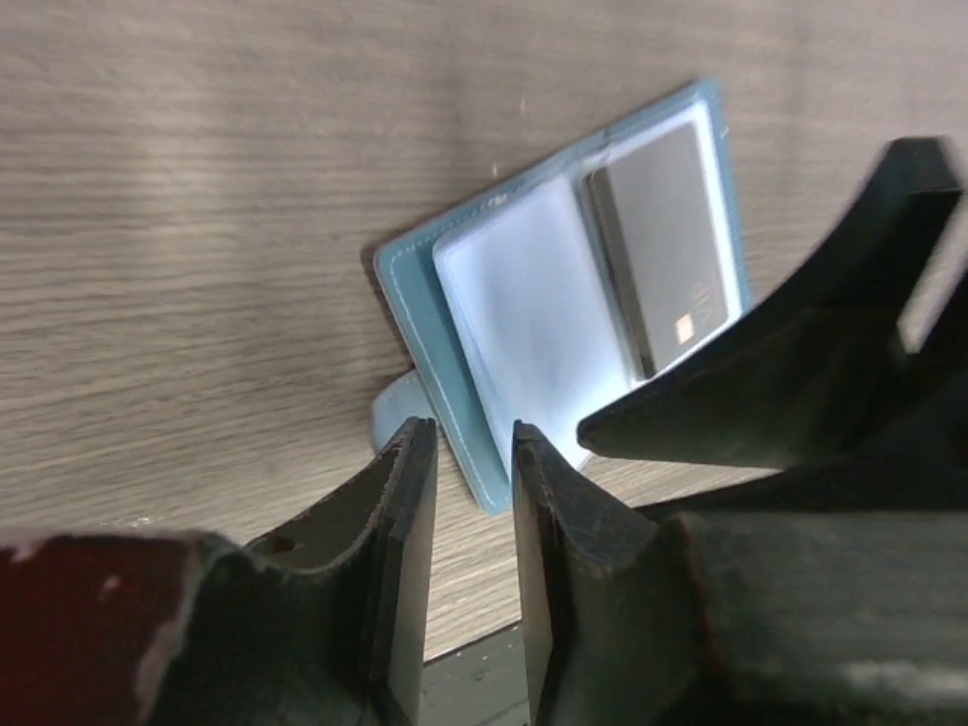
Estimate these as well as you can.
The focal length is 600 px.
Q: If an object at the centre and the pale grey credit card near (651,200) were listed from left to right, would the pale grey credit card near (651,200) be listed before or after the centre object?
A: after
Q: Would the pale grey credit card near (651,200) be on the right or left hand side of a person looking over the camera's shoulder?
A: right
